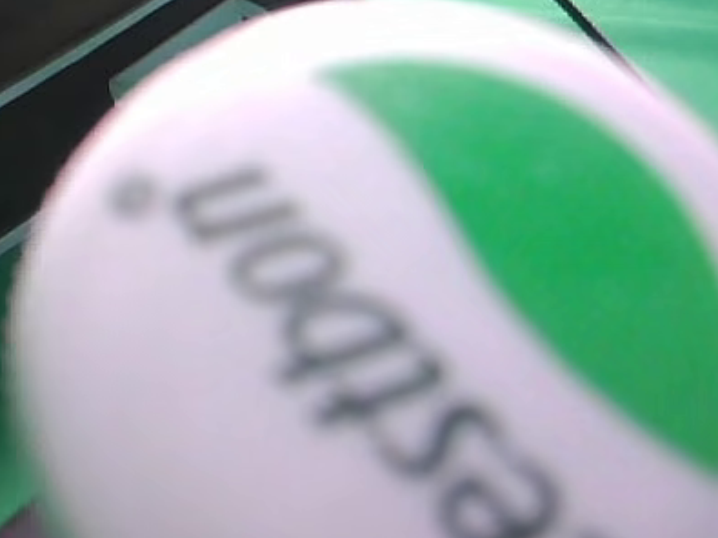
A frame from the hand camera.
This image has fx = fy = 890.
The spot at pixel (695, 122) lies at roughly 57 centimeters from the camera.
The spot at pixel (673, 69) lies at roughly 60 centimeters from the camera.
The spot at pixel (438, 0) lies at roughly 64 centimeters from the camera.
